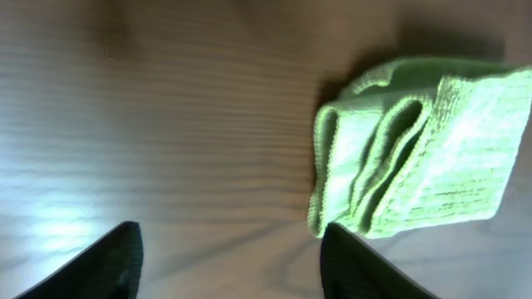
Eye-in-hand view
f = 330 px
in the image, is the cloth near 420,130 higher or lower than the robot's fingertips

higher

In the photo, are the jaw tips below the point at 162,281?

no

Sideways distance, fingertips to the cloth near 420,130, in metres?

0.110 to the right

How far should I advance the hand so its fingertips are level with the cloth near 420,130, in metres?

0.096

